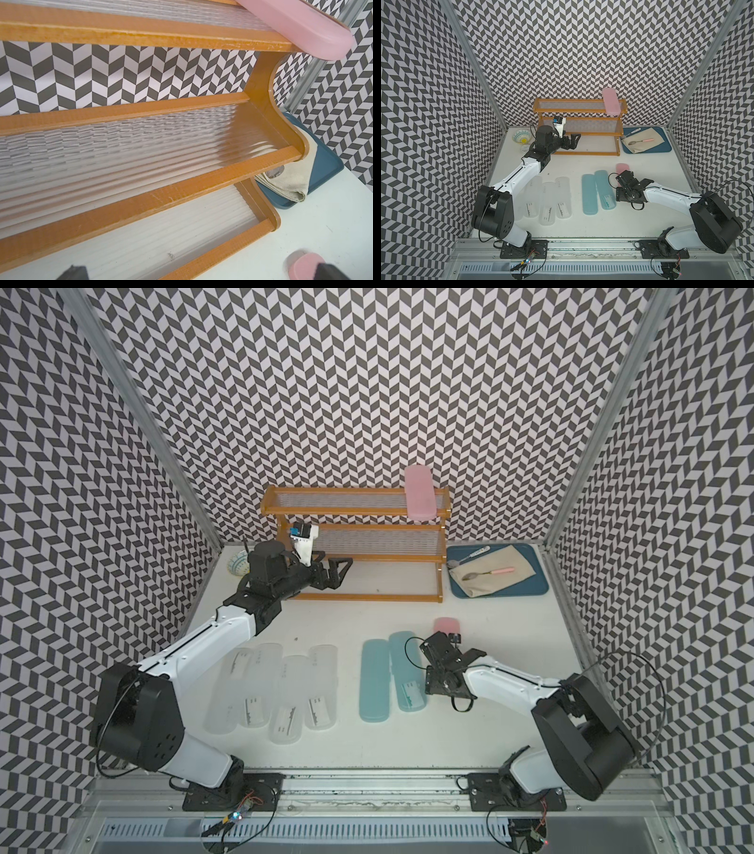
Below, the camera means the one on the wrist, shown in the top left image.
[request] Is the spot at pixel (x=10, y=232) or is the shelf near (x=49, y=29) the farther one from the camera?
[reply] The spot at pixel (x=10, y=232).
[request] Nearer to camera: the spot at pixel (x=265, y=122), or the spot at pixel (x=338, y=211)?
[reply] The spot at pixel (x=265, y=122).
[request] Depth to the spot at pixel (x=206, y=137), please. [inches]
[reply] ~11.9 in.
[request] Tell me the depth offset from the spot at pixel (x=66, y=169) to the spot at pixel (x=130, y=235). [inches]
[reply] ~4.9 in.
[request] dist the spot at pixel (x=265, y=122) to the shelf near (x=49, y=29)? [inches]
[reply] ~12.1 in.
